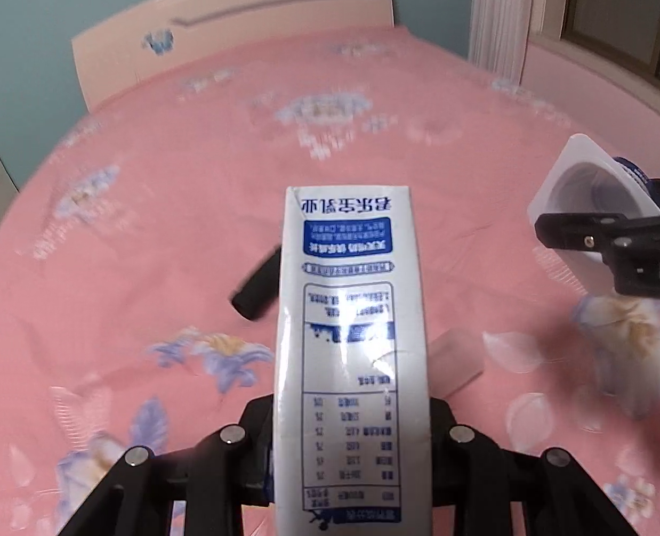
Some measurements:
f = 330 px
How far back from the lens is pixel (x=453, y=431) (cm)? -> 7.3 cm
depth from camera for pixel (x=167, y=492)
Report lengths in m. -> 0.061 m
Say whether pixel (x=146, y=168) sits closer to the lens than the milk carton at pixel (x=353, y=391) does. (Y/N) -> N
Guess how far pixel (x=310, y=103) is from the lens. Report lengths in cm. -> 71.7 cm
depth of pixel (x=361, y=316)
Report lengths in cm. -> 7.5 cm
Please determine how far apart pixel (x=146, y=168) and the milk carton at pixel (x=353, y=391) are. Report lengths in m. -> 0.725 m
